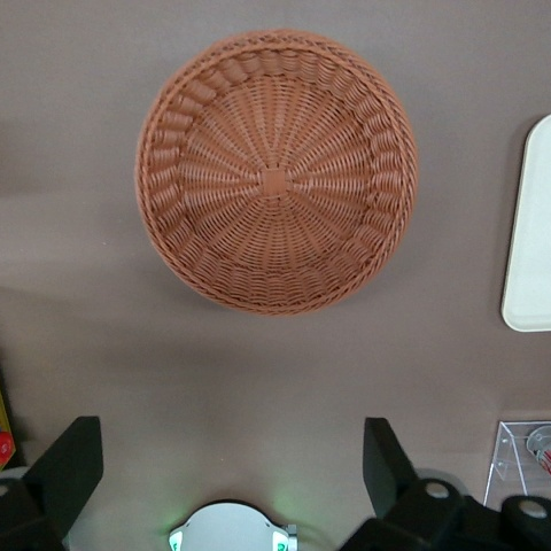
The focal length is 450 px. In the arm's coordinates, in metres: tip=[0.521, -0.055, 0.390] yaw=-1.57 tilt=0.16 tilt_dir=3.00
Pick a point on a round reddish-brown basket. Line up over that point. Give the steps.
Round reddish-brown basket: pixel (277, 172)
Spot straight below the gripper: (263, 223)
Error right in the picture ~ 0.016 m
Error up in the picture ~ 0.058 m
Picture right, in the arm's axes = (cos(yaw), sin(yaw)) = (cos(-1.57), sin(-1.57)) = (0.001, -1.000)
Picture up, in the arm's axes = (-sin(yaw), cos(yaw)) = (1.000, 0.001)
Move = error right * picture right + error up * picture up = 0.016 * (0.001, -1.000) + 0.058 * (1.000, 0.001) = (0.058, -0.016) m
Target = tip + move = (0.521, -0.055) + (0.058, -0.016) = (0.579, -0.071) m
Length of the move = sqrt(0.058**2 + (-0.016)**2) = 0.060 m
Lined up already (within 0.02 m)? 0.060 >= 0.02, so no
